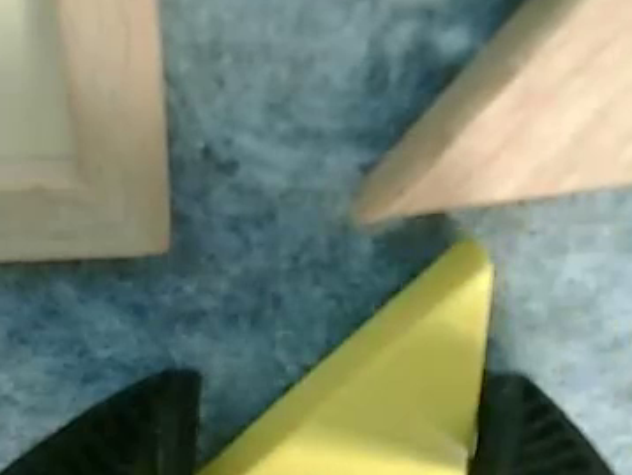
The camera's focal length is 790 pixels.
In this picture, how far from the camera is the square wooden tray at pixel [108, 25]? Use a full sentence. From the lens, the square wooden tray at pixel [108, 25] is about 3.0 in away.
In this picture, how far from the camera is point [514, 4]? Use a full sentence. From the lens, point [514, 4] is about 3.6 in away.
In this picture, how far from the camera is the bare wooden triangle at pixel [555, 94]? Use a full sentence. From the lens, the bare wooden triangle at pixel [555, 94] is about 3.5 in away.
